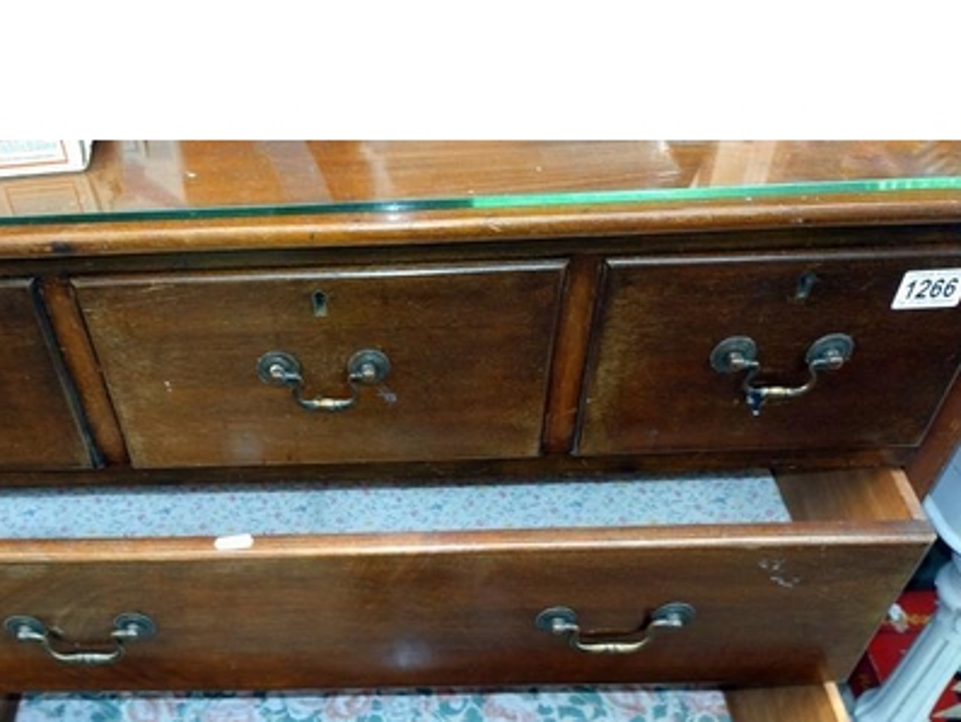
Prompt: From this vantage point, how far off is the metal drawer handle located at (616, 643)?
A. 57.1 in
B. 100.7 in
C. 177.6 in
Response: A. 57.1 in

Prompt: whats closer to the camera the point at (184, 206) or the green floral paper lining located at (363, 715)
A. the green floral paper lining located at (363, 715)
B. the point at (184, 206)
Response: B. the point at (184, 206)

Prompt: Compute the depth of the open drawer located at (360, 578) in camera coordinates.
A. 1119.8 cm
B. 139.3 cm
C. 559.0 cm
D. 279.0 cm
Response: B. 139.3 cm

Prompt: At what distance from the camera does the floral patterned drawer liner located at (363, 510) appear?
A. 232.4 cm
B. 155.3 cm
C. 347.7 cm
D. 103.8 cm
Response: B. 155.3 cm

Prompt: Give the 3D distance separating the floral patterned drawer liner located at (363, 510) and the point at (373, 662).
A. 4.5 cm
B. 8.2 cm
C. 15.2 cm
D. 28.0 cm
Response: C. 15.2 cm

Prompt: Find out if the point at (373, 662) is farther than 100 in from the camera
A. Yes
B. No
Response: B. No

